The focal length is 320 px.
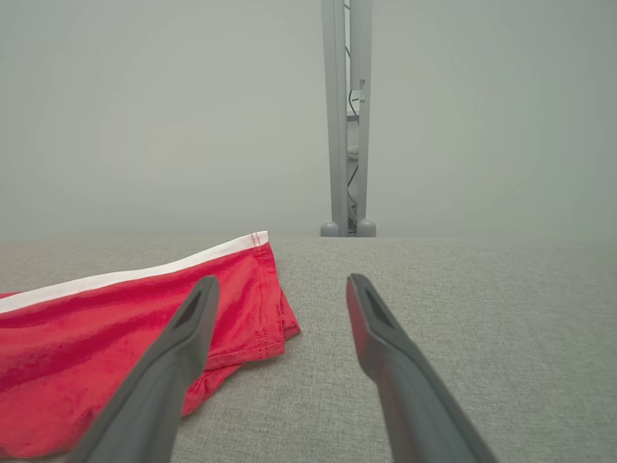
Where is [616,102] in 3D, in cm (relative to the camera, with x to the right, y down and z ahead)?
(47.9, -20.1, 53.2)

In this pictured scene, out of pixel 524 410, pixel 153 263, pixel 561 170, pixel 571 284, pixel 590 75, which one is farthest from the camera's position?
pixel 561 170

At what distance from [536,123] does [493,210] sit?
161 mm

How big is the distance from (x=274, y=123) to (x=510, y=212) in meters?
0.478

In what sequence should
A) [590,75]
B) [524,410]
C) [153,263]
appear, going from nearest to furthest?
[524,410] < [153,263] < [590,75]

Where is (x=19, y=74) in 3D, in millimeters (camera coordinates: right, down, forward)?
(-580, -318, 594)

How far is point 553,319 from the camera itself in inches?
9.57

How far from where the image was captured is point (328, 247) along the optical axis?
0.367 meters

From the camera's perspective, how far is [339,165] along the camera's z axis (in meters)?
0.640

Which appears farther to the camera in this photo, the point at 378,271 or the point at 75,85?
the point at 75,85

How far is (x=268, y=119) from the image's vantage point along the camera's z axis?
23.78 inches

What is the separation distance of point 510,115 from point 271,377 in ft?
1.905

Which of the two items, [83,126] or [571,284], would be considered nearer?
[571,284]

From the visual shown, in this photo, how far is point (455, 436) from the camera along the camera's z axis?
5.7cm

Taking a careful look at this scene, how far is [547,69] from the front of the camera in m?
0.524

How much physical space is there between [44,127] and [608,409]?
934mm

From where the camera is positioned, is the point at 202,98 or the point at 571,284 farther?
the point at 202,98

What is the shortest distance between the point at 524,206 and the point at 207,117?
24.44 inches

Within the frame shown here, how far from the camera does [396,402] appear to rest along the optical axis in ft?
0.220

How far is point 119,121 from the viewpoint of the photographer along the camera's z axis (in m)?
0.626

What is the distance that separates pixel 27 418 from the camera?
16.2 cm

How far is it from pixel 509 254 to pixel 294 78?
1.425 ft

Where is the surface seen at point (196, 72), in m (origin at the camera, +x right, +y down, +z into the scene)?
(-0.202, -0.285, 0.574)
